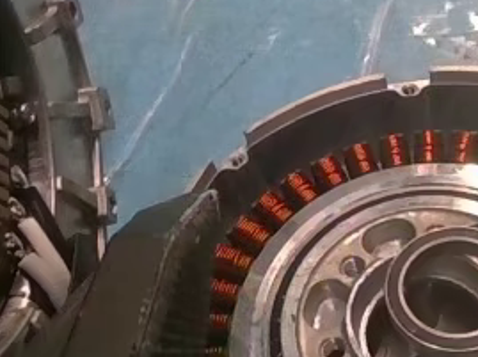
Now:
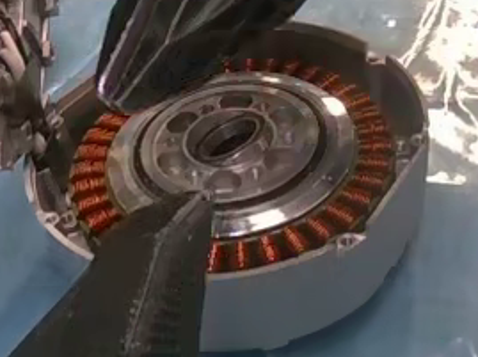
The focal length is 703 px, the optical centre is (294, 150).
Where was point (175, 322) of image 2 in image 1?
on the gripper
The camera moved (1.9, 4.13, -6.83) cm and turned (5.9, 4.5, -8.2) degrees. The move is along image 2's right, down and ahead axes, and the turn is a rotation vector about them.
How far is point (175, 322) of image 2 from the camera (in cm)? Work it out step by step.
Same point in image 1: it moves with the camera, so can't triangulate
Estimated depth: about 8.0 cm
